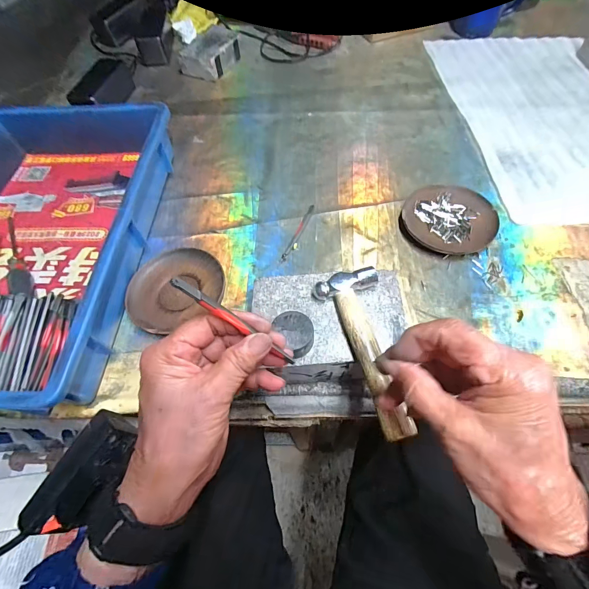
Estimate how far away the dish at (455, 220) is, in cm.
42.8
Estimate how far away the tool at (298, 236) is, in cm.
43.6
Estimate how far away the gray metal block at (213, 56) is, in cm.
65.3
